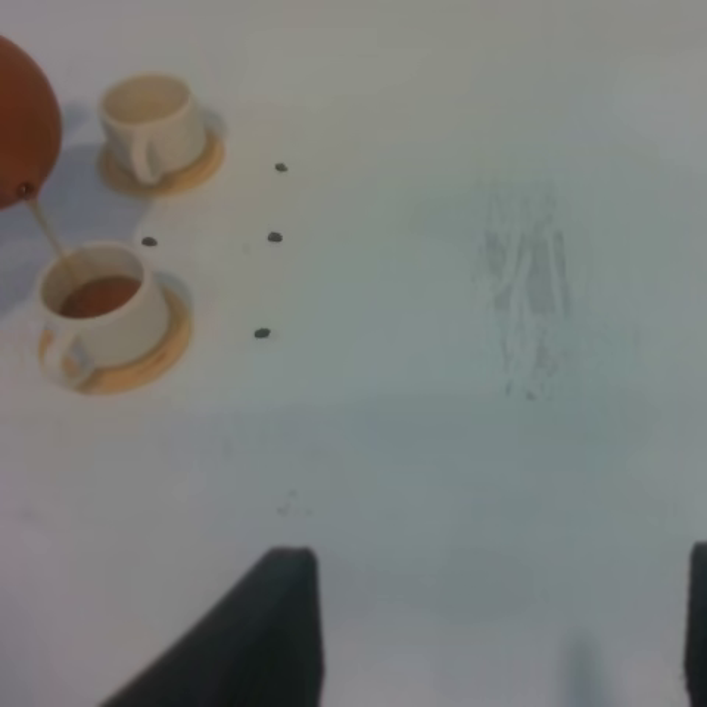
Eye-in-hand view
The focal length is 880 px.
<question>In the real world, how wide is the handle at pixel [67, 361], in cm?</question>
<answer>roughly 2.2 centimetres</answer>
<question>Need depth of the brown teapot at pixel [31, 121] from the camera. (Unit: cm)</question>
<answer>roughly 39.0 centimetres</answer>
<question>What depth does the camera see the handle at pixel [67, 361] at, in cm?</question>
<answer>roughly 41.7 centimetres</answer>
